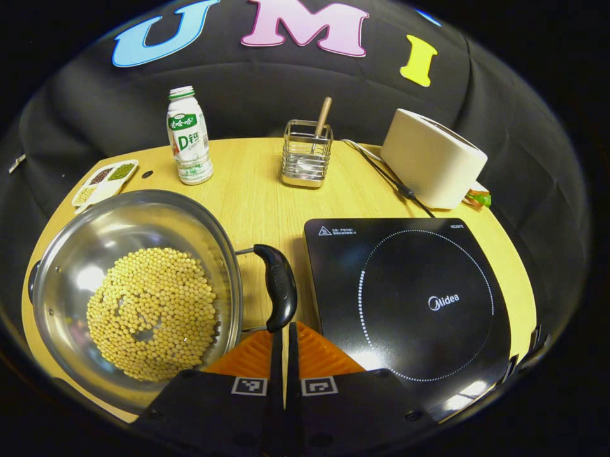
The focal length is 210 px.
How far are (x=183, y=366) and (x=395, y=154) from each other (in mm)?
532

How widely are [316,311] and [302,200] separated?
0.205 m

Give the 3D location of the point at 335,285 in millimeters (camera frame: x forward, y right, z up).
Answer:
(163, 26, -54)

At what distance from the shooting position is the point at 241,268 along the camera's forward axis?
221 millimetres

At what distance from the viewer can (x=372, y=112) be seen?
51.0cm

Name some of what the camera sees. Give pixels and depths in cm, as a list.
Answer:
- handle [277, 285]: 12.3 cm

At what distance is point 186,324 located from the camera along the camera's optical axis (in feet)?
0.502

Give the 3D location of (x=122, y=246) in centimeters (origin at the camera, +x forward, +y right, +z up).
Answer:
(18.2, -23.1, -2.6)

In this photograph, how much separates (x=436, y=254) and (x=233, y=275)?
0.701ft

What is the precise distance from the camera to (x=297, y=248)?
0.817 ft

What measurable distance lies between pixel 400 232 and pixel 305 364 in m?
0.186

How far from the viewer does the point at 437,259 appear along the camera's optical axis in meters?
0.193

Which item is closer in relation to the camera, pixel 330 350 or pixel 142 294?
pixel 330 350

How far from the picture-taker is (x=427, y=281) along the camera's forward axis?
0.566ft

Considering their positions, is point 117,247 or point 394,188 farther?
point 394,188

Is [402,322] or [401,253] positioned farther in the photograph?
[401,253]

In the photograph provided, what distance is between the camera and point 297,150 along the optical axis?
1.041ft

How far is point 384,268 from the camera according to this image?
18.0 centimetres
